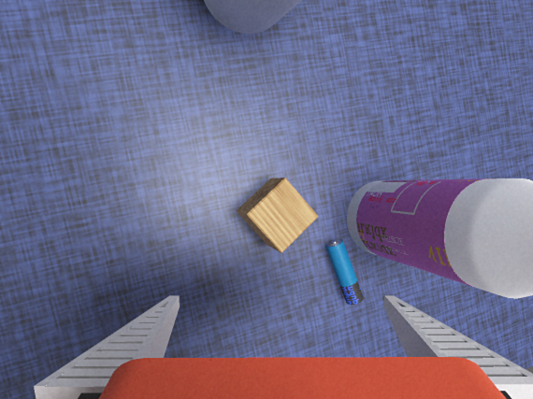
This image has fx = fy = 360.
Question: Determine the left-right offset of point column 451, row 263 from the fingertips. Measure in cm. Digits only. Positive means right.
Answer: +9.1

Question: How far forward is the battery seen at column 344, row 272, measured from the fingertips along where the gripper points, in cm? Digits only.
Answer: 10.1

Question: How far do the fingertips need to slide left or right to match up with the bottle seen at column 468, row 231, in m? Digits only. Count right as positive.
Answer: +0.092

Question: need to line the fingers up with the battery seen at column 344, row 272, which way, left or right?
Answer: right

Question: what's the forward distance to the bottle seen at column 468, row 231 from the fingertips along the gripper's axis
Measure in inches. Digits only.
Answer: 0.6

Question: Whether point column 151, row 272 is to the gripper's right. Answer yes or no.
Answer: no

